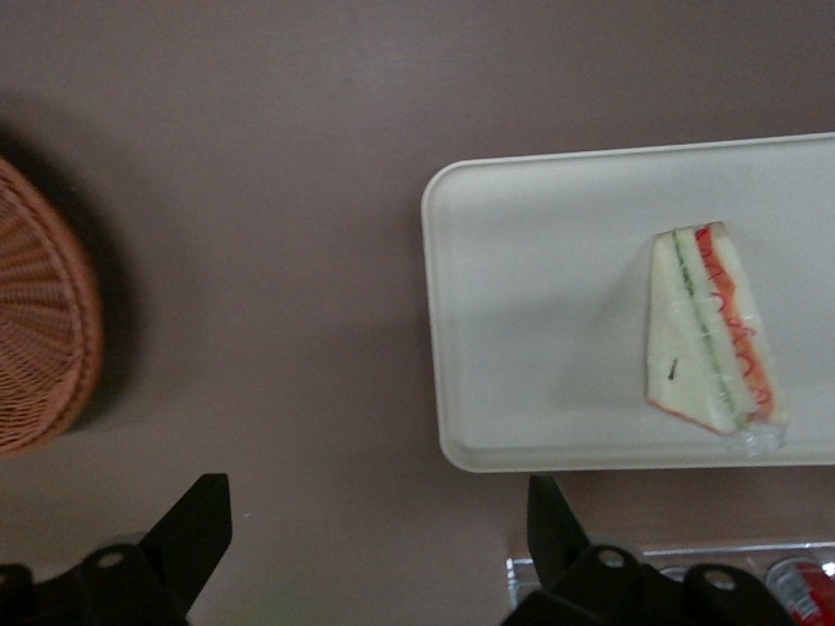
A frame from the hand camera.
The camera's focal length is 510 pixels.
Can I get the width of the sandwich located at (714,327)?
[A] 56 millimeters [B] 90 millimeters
[B] 90 millimeters

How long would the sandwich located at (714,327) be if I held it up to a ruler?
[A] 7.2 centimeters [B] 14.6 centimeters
[B] 14.6 centimeters

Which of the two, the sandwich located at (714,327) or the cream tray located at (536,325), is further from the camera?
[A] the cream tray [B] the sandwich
[A] the cream tray

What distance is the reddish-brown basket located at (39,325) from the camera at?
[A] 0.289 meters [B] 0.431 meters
[B] 0.431 meters

